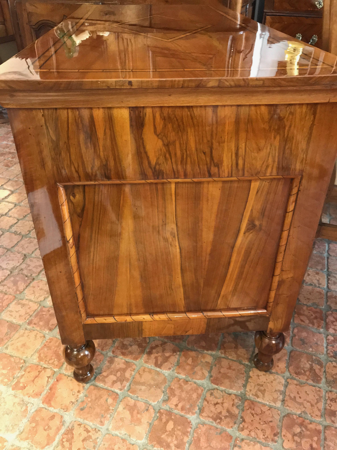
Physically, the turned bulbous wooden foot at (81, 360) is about 0.1 metres in length.
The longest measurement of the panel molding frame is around 0.5 metres.
